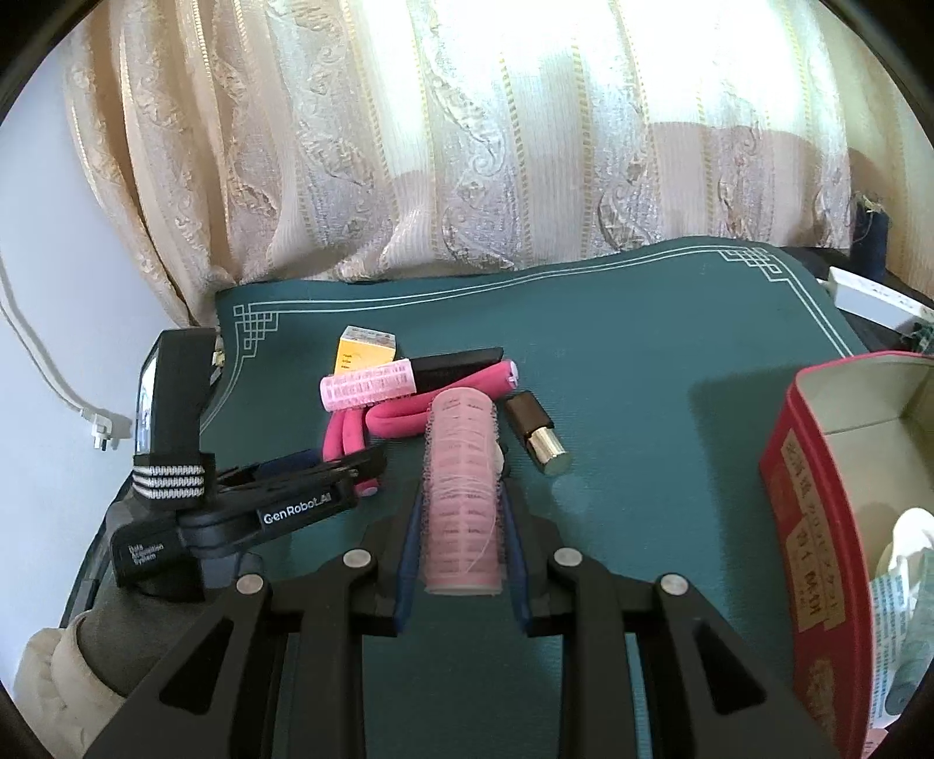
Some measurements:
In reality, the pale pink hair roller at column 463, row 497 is 25 millimetres wide.
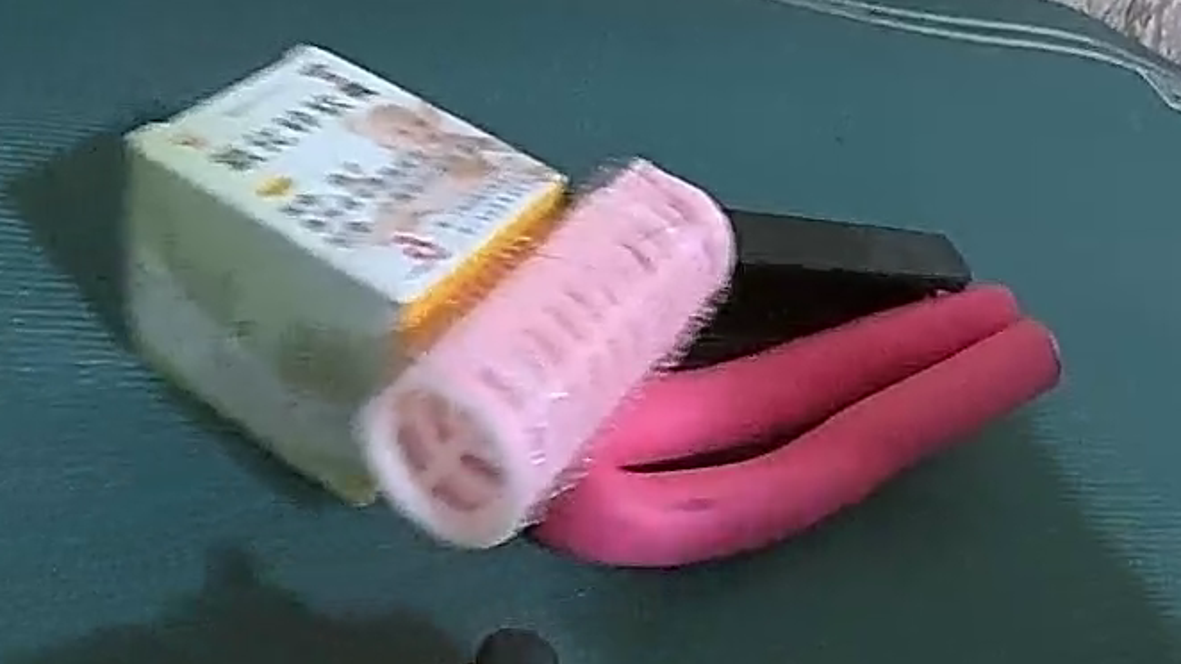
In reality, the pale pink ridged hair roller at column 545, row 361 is 26 millimetres wide.
